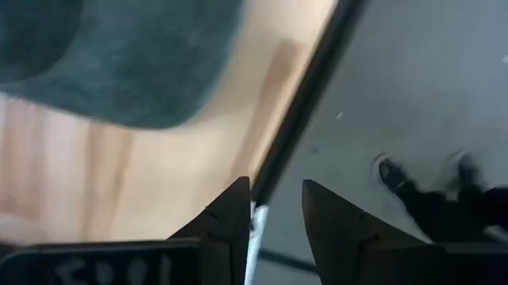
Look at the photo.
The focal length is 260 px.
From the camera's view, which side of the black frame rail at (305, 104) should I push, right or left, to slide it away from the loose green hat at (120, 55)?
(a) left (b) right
(a)

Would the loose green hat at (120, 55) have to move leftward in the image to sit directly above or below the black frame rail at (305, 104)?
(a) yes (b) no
(b)

